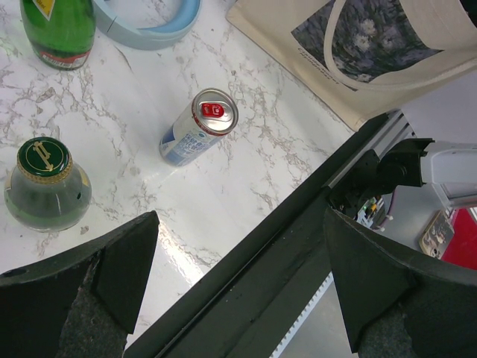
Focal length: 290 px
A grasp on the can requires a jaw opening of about 4.8 centimetres.
